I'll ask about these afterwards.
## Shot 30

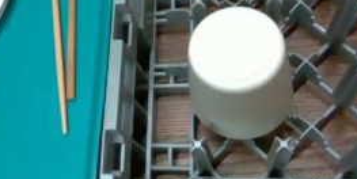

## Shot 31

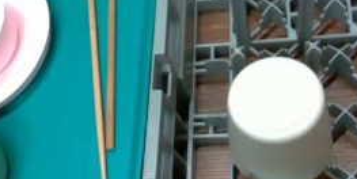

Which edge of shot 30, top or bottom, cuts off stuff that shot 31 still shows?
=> Top
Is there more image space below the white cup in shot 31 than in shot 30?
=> No
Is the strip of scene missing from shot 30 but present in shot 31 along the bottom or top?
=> Top
